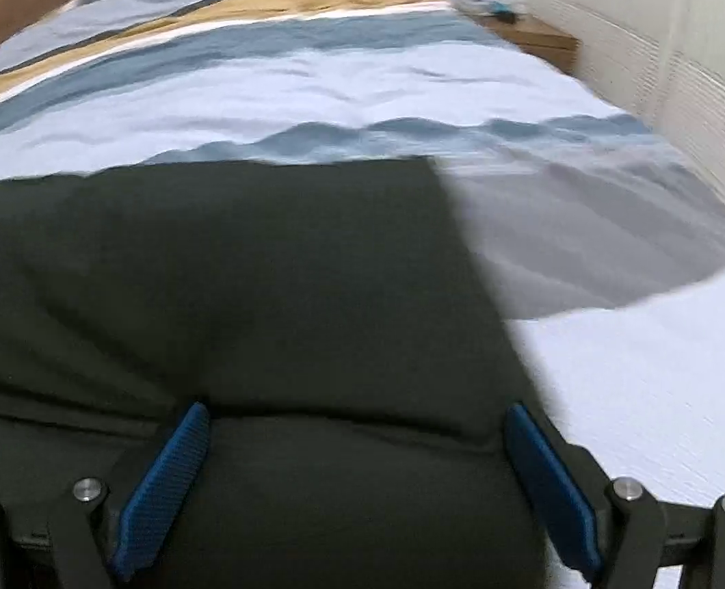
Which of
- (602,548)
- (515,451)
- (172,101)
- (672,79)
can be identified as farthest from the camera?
(672,79)

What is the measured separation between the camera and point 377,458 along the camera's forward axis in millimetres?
106

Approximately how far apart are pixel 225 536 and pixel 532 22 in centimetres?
160.6

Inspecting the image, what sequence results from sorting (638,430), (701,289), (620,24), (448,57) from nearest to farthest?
(638,430)
(701,289)
(448,57)
(620,24)

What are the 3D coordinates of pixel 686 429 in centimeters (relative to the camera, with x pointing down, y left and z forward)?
(7.8, -18.3, 17.7)

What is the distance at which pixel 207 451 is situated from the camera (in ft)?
0.347

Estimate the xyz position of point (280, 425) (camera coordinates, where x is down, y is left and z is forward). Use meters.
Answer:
(0.038, 0.023, 0.116)

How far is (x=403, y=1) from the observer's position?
0.857 meters

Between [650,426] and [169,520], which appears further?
[650,426]

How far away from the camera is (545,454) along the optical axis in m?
0.085

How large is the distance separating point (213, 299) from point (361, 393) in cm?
5.6

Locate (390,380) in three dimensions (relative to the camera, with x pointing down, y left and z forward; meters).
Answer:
(0.025, -0.008, 0.120)

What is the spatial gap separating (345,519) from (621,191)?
1.180 feet

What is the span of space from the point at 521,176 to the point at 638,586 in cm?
32.9

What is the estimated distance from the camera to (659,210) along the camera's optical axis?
30.5 cm

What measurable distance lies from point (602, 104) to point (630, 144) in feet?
0.394

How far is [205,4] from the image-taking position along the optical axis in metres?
0.844

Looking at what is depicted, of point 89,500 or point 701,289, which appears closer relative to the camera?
point 89,500

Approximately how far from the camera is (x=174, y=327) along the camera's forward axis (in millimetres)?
127

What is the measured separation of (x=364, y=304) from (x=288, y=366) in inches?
1.20

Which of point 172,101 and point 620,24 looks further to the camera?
point 620,24

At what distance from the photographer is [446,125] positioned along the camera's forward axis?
0.383 meters

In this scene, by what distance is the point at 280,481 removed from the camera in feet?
0.325
